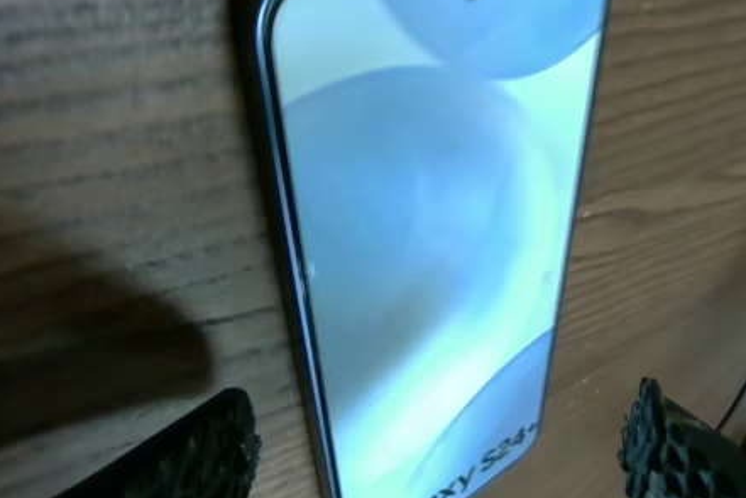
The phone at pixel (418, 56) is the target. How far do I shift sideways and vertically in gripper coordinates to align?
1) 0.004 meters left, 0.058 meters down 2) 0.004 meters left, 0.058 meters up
2) 0.004 meters left, 0.058 meters up
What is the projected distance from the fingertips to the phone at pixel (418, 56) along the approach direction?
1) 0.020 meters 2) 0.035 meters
1) 0.020 meters
